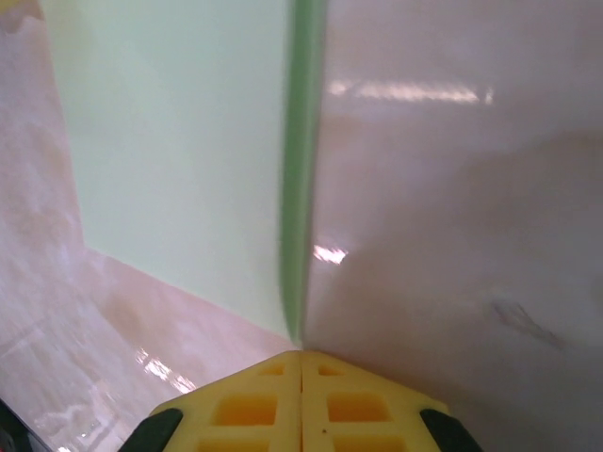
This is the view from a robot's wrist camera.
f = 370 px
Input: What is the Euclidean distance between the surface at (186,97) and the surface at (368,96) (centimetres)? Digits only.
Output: 4.6
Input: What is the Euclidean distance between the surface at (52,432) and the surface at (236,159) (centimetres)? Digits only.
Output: 26.6
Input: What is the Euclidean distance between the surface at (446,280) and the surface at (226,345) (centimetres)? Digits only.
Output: 6.7
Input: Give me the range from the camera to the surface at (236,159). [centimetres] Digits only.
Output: 8.4
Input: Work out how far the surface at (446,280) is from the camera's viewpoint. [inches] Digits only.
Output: 2.6
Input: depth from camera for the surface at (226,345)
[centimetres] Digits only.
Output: 10.7
